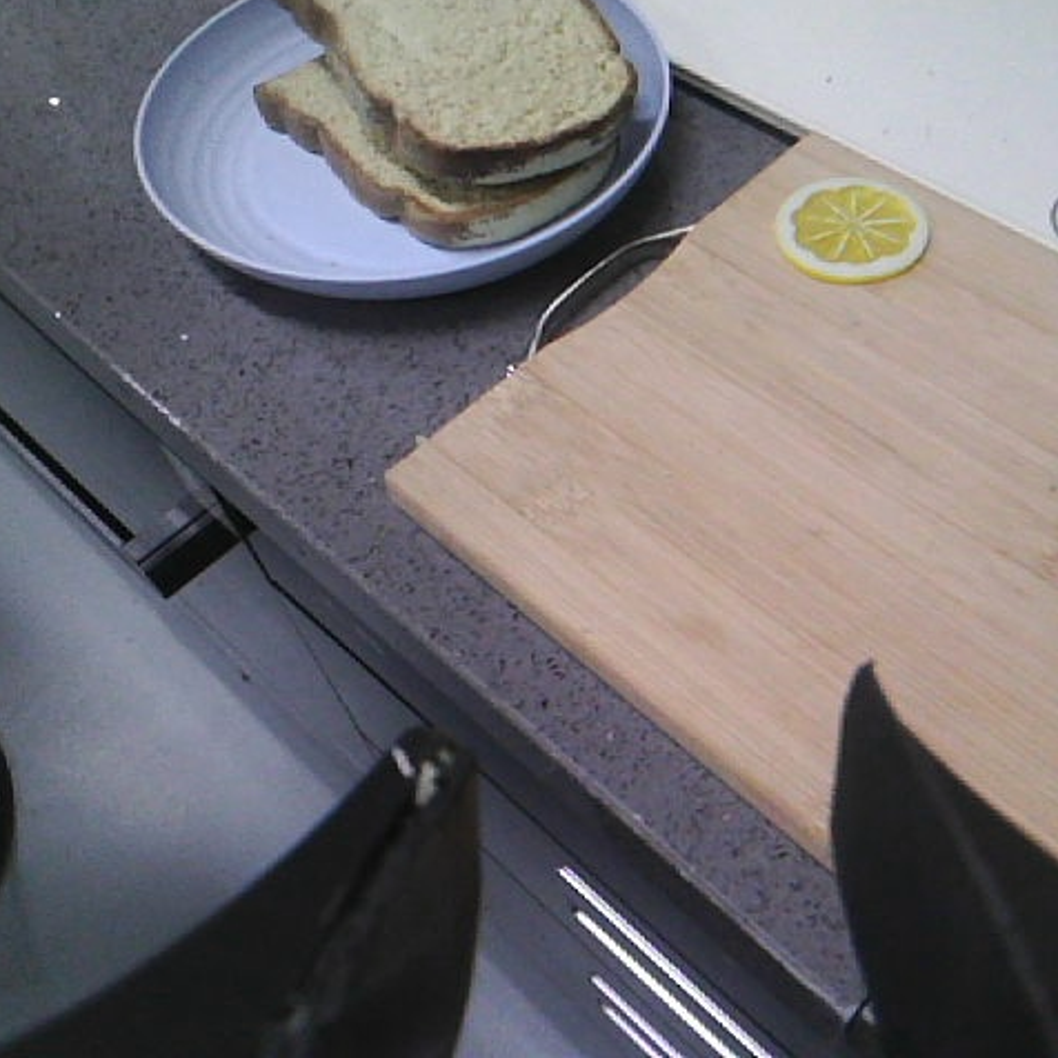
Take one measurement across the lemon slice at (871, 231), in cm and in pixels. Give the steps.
Actual span ≈ 5.7 cm
Edges: (776, 231), (927, 231)
Span in pixels = 927 − 776 = 151 px
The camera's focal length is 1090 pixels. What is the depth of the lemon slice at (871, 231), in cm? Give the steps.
Depth = focal length × actual span / span in pixels = 1090 × 5.7 / 151 = 41.1 cm
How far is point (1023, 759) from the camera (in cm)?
30.2
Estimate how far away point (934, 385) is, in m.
0.381
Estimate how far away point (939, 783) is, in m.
0.096
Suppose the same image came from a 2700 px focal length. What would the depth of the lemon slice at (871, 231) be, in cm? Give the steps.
Depth = focal length × actual span / span in pixels = 2700 × 5.7 / 151 = 101.9 cm
